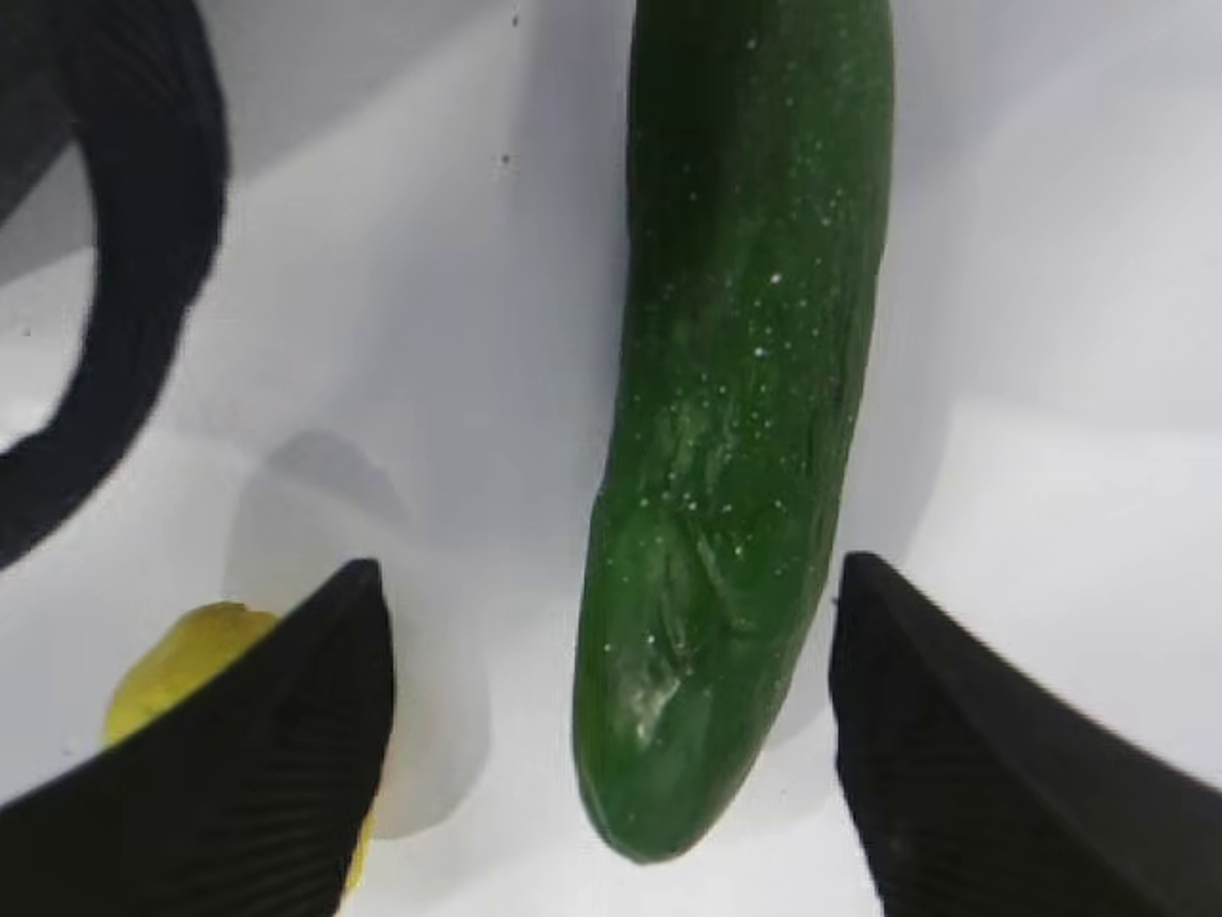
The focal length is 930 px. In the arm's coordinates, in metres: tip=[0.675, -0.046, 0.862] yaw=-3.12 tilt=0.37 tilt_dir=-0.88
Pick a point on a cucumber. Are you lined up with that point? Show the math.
Cucumber: pixel (757, 96)
Going straight down, the gripper lands at: (640, 566)
Error right in the picture ≈ 0.016 m
Error up in the picture ≈ 0.072 m
Picture right, in the arm's axes = (cos(yaw), sin(yaw)) = (cos(-3.12), sin(-3.12)) = (-1.000, -0.022)
Picture up, in the arm's axes = (-sin(yaw), cos(yaw)) = (0.022, -1.000)
Move = error right × picture right + error up × picture up = 0.016 × (-1.000, -0.022) + 0.072 × (0.022, -1.000) = (-0.014, -0.072) m
Goal = tip + move = (0.675, -0.046) + (-0.014, -0.072) = (0.661, -0.118) m
Distance to move = √((-0.014)² + (-0.072)²) = 0.073 m
Lined up (within 0.02 m)? 0.073 ≥ 0.02, so no
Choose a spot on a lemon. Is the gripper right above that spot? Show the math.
Lemon: pixel (210, 635)
Going straight down, the gripper lands at: (640, 566)
Error right in the picture ≈ -0.091 m
Error up in the picture ≈ -0.025 m
Picture right, in the arm's axes = (cos(yaw), sin(yaw)) = (cos(-3.12), sin(-3.12)) = (-1.000, -0.022)
Picture up, in the arm's axes = (-sin(yaw), cos(yaw)) = (0.022, -1.000)
Move = error right × picture right + error up × picture up = -0.091 × (-1.000, -0.022) + (-0.025) × (0.022, -1.000) = (0.090, 0.027) m
Goal = tip + move = (0.675, -0.046) + (0.090, 0.027) = (0.765, -0.019) m
Distance to move = √(0.090² + 0.027²) = 0.094 m
Lined up (within 0.02 m)? 0.094 ≥ 0.02, so no
